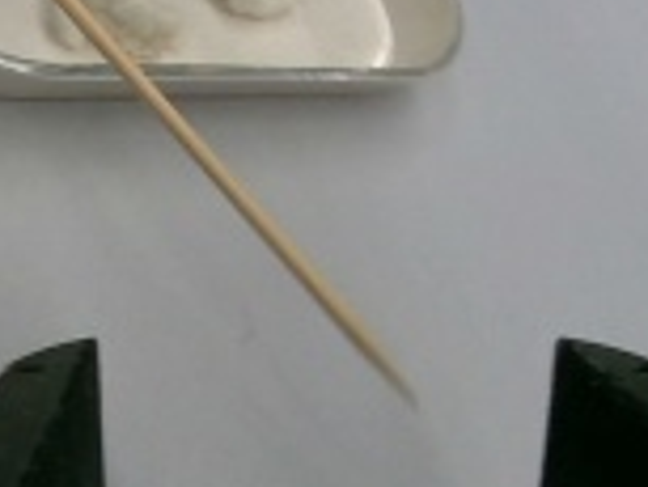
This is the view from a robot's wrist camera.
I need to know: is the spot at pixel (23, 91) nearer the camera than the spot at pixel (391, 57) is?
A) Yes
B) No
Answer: A
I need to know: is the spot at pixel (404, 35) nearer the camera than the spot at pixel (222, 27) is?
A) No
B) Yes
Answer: A
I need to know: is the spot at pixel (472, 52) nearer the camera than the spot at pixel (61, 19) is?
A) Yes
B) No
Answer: B
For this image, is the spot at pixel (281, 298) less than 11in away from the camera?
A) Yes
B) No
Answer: A
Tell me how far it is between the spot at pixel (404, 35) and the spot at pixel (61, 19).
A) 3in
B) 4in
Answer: B
